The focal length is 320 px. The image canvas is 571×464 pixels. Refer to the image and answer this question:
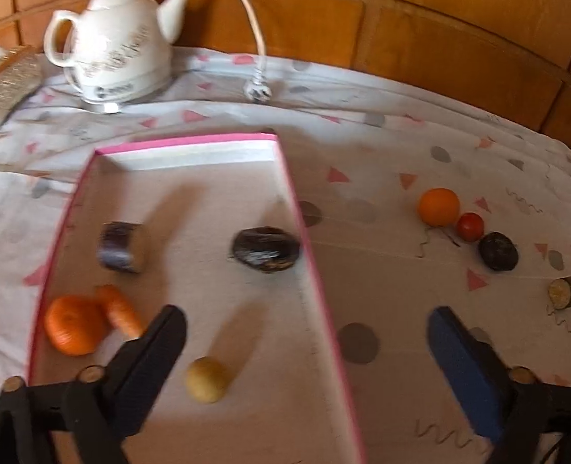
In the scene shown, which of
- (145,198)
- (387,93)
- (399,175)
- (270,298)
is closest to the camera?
(270,298)

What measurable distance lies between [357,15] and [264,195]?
33.1 cm

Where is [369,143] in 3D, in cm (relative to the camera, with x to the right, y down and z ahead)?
(9.7, -10.3, 34.9)

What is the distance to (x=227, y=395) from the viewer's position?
0.168 metres

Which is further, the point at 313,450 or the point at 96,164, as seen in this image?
the point at 96,164

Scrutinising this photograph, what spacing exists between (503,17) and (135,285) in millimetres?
586

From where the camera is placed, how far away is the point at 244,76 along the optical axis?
438 mm

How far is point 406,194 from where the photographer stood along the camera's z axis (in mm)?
307

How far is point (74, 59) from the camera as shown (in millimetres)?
318

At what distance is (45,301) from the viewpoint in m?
0.166

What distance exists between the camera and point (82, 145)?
12.26 inches

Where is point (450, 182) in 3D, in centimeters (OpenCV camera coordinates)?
(19.5, -5.7, 33.3)

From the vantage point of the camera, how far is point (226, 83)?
1.396 feet

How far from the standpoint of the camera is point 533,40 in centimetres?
32.2

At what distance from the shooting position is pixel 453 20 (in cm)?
34.7

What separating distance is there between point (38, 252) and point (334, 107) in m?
0.389

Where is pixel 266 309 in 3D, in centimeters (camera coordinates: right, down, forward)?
(-1.3, 5.2, 20.7)

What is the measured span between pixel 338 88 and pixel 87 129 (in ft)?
1.174

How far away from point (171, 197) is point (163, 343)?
196 mm

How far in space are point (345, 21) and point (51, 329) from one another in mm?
504

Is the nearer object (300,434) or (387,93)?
(300,434)

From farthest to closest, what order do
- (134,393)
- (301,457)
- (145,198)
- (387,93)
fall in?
(387,93) → (145,198) → (301,457) → (134,393)

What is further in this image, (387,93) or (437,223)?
(387,93)
